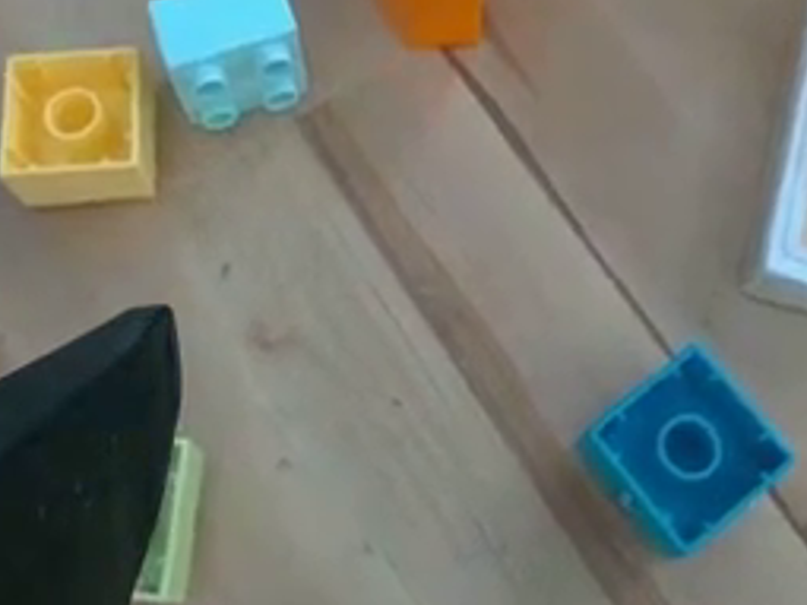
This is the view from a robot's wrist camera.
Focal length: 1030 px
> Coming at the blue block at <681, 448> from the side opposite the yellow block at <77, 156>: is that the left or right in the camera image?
right
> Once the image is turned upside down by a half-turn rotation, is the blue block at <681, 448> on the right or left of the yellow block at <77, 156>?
left
